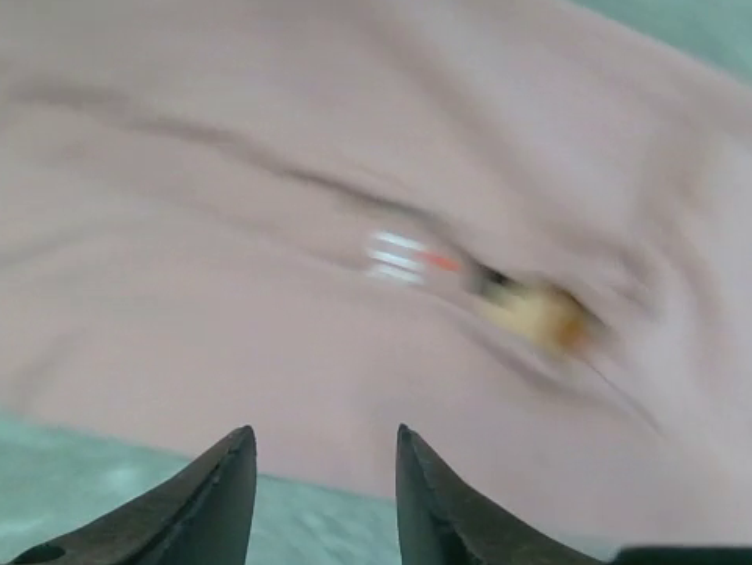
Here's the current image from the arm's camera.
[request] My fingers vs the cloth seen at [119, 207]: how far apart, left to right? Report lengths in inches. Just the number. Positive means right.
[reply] -3.5
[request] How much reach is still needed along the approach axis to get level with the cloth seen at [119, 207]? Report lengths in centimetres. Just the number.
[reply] 13.3
